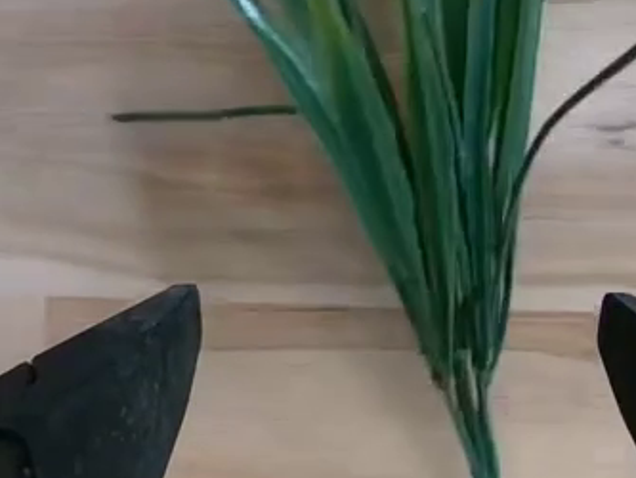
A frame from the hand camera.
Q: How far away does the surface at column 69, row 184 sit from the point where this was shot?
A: 15.8 centimeters
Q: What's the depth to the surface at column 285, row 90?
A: 15.2 centimeters
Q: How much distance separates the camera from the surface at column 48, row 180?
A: 15.8 centimeters
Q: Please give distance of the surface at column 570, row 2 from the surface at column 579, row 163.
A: 4.0 centimeters
